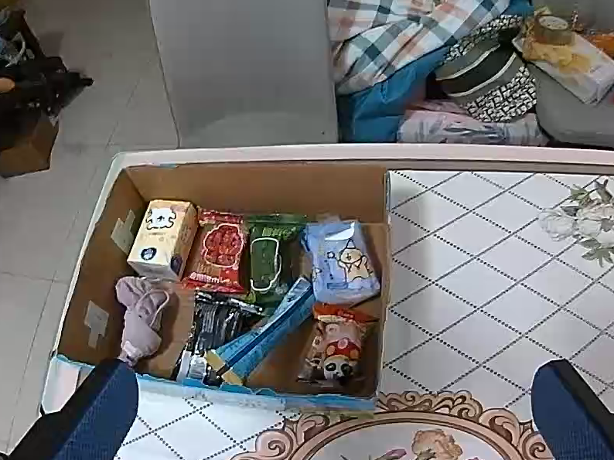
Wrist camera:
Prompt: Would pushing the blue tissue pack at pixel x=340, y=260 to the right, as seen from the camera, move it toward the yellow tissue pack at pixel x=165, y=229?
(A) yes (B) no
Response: B

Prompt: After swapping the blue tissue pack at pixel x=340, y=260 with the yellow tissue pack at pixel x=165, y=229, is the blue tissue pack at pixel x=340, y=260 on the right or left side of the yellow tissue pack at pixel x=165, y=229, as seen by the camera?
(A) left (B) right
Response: A

